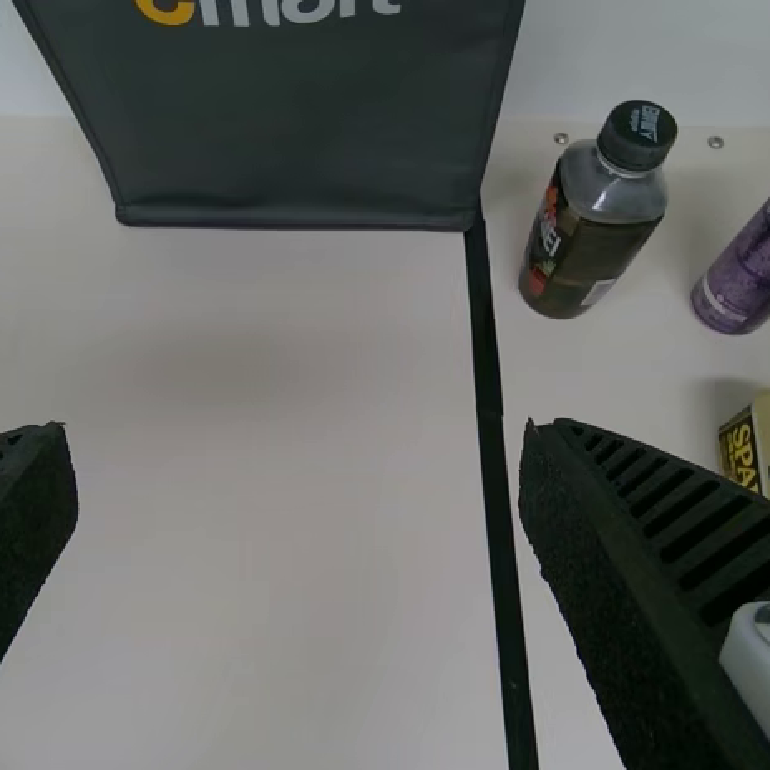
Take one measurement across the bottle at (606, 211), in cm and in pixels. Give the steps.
Real size ≈ 7.0 cm
Edge pixels: (549, 189), (652, 229)
Apparent size = √((652 - 549)² + (229 - 189)²) = 110 px
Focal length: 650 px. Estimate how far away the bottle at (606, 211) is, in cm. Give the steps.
Distance = focal length × real size / apparent size = 650 × 7.0 / 110 = 41.4 cm
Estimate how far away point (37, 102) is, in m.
0.58
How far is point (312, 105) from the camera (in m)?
0.44
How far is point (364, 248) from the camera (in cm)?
53.8
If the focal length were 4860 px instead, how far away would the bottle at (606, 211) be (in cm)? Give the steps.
Distance = focal length × real size / apparent size = 4860 × 7.0 / 110 = 309.3 cm
